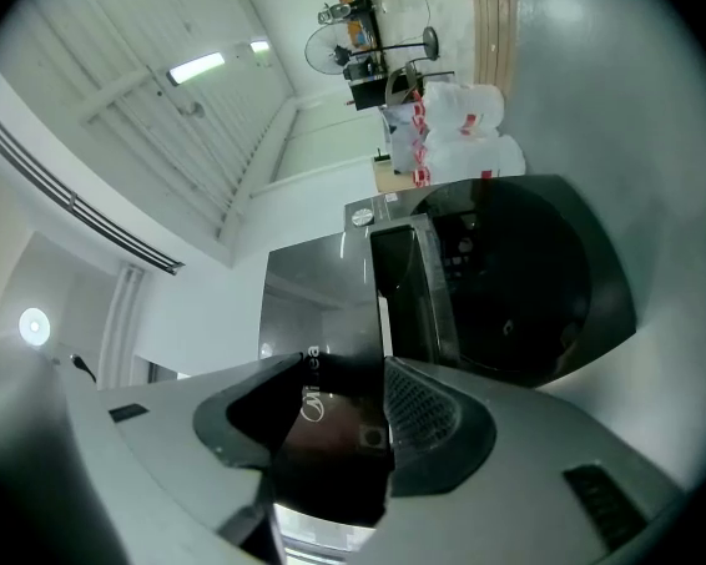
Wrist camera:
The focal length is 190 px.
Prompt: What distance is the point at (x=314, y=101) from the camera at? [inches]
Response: 143.7 inches.

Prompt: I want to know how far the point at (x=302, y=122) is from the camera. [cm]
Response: 339.5 centimetres.

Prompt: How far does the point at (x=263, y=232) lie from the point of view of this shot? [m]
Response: 1.954 metres.

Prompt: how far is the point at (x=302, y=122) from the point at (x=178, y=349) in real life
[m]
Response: 4.885 metres.

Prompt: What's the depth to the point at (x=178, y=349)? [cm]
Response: 166.5 centimetres.

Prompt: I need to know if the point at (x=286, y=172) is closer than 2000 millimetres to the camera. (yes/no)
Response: No.

